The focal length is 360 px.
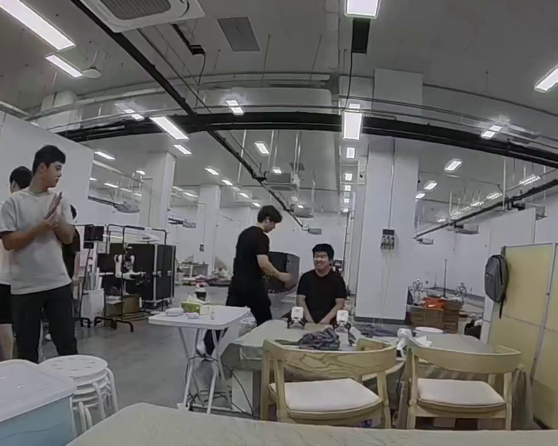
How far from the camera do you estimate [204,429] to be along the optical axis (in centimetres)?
101.3

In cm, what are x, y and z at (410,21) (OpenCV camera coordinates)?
(199.6, -355.4, 536.5)

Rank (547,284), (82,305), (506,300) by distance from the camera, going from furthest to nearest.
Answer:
1. (82,305)
2. (506,300)
3. (547,284)

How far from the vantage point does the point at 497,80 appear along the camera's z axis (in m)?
6.296

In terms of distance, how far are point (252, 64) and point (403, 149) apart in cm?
370.9

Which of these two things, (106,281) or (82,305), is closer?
(82,305)

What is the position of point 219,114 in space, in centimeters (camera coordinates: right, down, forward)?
(-118.2, -212.6, 692.3)

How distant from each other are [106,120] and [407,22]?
254.07 inches

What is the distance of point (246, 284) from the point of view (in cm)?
362.2

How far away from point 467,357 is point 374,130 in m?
5.766

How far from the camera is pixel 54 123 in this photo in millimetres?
7793

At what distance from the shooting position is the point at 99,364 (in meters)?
1.358

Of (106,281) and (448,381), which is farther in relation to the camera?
(106,281)

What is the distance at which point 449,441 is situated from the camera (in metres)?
0.926

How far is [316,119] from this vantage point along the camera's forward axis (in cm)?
665.7

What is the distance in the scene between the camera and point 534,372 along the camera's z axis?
2080 millimetres

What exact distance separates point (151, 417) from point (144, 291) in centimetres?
582.3

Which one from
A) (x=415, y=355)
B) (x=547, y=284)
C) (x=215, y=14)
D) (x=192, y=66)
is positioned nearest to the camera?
(x=415, y=355)

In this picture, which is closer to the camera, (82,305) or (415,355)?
(415,355)

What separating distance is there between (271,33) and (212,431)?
6858 millimetres

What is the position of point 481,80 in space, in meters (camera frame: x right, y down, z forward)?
(3.974, -3.232, 6.513)

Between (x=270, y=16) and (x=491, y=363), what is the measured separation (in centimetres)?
637.5

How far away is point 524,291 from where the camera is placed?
8.352ft
